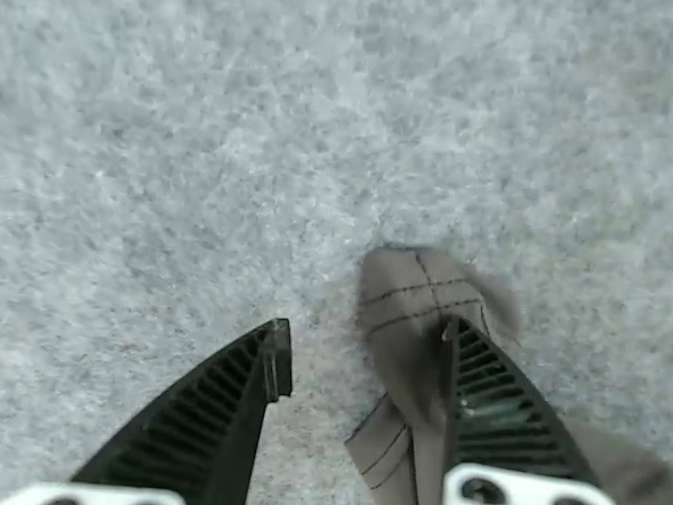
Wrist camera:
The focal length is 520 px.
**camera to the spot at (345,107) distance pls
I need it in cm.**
about 12.0 centimeters

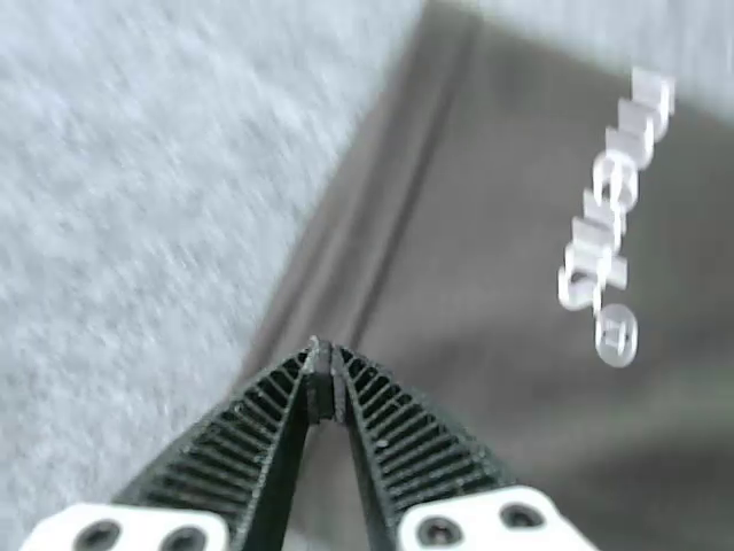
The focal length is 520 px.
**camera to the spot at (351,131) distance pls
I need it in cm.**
about 17.6 centimeters

